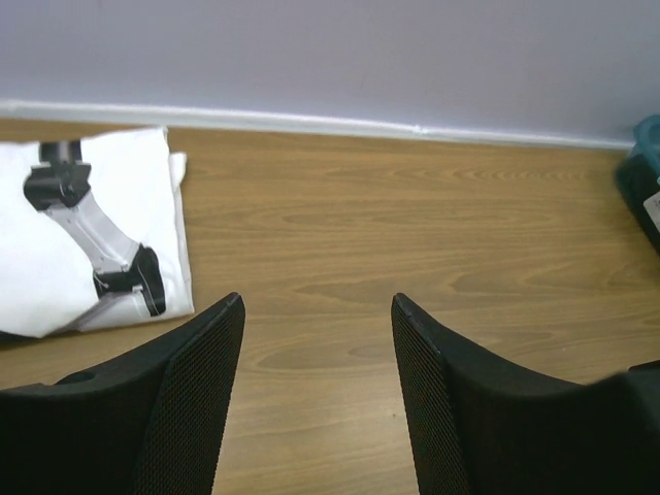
Looking through the camera, the surface at (277, 56) is about 0.481 m away.
From where the picture was taken, the surface at (373, 471) is about 0.378 m away.
The camera is separated from the surface at (211, 42) by 0.454 m.
Of the surface at (75, 149) and the surface at (220, 150), the camera is closer to the surface at (75, 149).
The surface at (342, 157) is at a depth of 0.554 m.
The camera is separated from the surface at (119, 87) by 0.490 m.
